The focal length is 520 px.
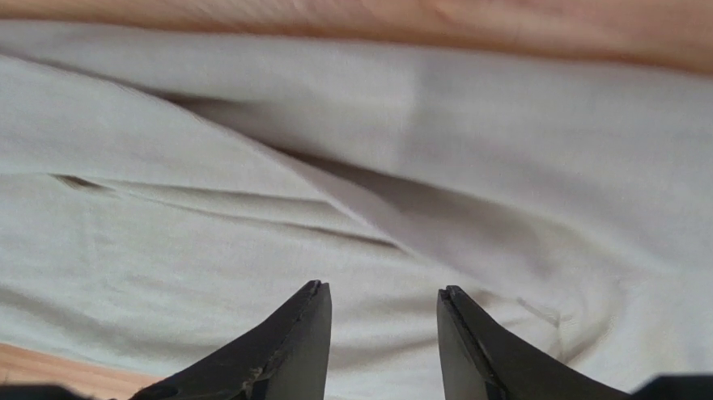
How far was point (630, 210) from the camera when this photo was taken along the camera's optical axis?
0.705 ft

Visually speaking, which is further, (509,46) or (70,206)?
(70,206)

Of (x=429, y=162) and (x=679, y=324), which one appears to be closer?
(x=429, y=162)

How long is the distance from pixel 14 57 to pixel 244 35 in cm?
9.5

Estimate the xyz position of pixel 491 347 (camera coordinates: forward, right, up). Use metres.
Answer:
(0.093, 0.025, -0.027)

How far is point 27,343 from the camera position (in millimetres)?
289

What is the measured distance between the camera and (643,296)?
23.2 centimetres

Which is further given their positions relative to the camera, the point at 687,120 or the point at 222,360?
the point at 687,120

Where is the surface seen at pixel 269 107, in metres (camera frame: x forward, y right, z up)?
(0.213, -0.034, 0.037)

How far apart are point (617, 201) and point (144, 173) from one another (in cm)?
20.3

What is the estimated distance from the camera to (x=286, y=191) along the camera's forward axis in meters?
0.23

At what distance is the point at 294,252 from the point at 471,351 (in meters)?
0.16

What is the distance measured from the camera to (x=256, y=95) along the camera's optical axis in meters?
0.21

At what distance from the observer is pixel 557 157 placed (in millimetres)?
209

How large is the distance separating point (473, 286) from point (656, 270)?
8.2cm

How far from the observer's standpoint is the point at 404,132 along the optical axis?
8.33 inches

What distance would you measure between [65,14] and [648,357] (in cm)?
29.9

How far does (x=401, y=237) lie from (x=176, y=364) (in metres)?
0.15

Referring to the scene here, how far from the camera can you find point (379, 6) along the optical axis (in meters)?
0.19

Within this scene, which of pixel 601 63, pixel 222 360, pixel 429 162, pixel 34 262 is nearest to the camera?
pixel 222 360

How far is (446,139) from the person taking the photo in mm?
211

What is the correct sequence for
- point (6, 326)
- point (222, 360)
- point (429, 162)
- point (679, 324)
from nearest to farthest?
point (222, 360) < point (429, 162) < point (679, 324) < point (6, 326)

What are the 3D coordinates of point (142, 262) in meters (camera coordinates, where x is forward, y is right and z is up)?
(0.256, -0.103, -0.030)
